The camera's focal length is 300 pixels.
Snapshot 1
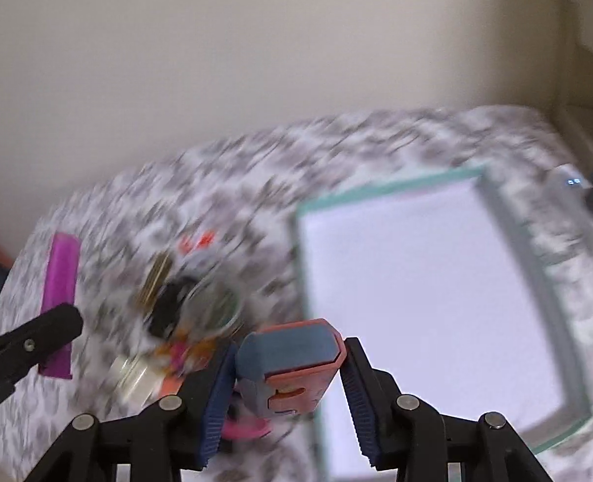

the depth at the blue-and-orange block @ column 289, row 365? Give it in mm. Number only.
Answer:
96
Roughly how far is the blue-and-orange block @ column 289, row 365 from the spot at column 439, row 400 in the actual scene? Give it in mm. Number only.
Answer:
180
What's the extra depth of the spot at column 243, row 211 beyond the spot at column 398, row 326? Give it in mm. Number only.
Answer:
146
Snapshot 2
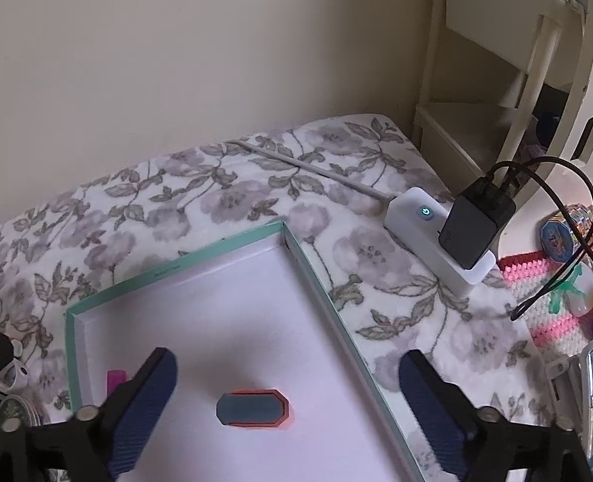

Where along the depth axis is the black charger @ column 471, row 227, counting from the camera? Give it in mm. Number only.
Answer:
204
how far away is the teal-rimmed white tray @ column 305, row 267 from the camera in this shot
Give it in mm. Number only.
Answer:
255
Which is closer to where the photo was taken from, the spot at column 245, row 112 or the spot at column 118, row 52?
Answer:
spot at column 118, row 52
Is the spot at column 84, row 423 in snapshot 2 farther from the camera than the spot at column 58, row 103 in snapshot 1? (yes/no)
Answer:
No
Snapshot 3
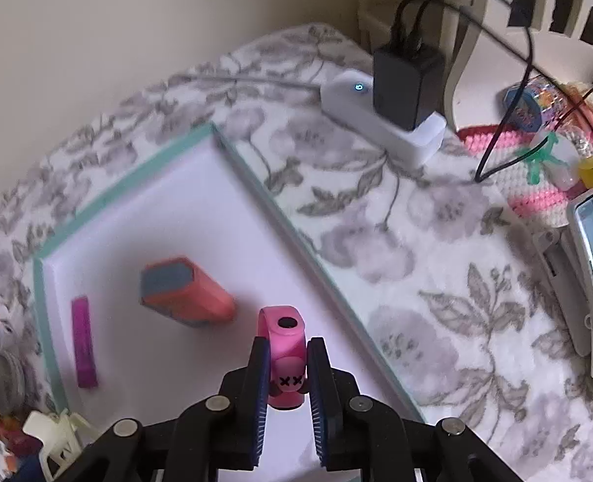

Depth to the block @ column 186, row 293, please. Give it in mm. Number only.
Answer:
140
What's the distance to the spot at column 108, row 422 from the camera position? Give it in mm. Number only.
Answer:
170
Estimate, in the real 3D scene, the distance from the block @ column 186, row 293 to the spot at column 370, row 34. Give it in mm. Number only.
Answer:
477
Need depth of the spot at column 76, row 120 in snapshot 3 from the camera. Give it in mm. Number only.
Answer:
349
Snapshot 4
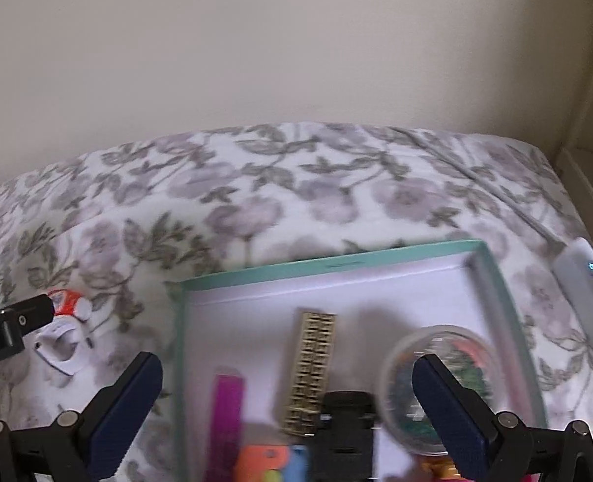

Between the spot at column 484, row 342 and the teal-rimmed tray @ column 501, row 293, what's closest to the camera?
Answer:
spot at column 484, row 342
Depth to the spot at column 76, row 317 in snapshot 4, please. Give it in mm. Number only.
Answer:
201
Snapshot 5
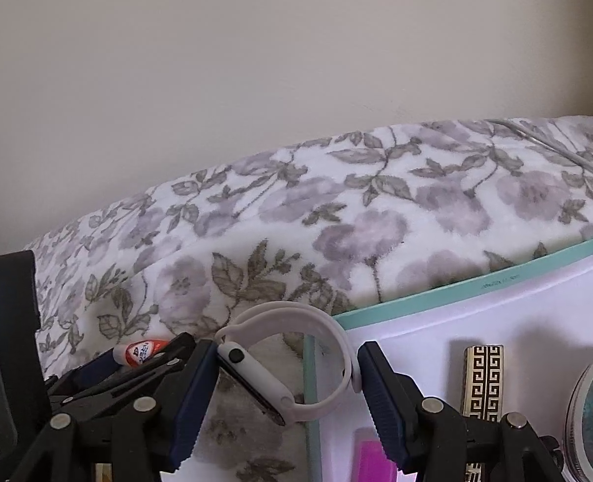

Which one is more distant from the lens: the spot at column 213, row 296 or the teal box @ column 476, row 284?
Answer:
spot at column 213, row 296
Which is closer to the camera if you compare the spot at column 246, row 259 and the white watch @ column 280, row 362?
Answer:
white watch @ column 280, row 362
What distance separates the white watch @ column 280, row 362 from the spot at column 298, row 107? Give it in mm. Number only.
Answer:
269
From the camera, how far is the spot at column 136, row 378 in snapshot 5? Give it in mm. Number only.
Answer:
125
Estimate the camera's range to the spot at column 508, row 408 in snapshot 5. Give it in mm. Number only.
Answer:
109
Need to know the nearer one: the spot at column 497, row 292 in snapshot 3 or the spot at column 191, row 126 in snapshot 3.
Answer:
spot at column 497, row 292 in snapshot 3
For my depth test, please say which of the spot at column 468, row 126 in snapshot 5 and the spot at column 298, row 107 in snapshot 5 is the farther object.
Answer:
spot at column 298, row 107 in snapshot 5
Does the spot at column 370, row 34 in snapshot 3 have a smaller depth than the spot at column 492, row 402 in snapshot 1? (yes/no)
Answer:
No
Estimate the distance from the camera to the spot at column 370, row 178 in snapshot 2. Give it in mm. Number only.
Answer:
344
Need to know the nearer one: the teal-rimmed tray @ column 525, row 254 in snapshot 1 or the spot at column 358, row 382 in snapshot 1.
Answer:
spot at column 358, row 382 in snapshot 1
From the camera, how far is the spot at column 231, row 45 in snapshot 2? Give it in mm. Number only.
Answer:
327
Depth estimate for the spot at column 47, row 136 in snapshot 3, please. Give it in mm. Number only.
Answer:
337
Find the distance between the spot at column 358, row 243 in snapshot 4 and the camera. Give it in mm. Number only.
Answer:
242
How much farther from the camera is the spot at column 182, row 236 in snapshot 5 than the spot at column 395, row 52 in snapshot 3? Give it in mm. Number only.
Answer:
127
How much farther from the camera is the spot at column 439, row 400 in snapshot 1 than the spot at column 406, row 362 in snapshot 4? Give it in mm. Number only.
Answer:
62
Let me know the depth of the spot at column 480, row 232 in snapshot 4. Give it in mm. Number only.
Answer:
242
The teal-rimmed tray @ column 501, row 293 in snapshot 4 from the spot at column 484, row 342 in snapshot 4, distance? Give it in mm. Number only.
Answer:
73
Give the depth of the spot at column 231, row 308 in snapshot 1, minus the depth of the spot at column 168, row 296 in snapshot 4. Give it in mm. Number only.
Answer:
53
